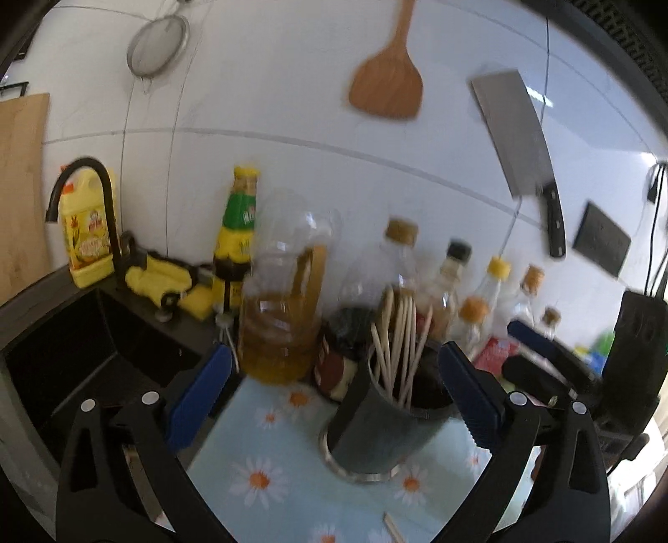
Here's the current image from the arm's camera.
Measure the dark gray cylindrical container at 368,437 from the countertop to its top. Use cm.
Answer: 16.0 cm
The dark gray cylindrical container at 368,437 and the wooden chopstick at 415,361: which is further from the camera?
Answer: the wooden chopstick
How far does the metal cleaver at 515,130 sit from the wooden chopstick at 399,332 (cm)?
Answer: 31.3 cm
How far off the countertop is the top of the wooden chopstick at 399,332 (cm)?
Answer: 18.8 cm
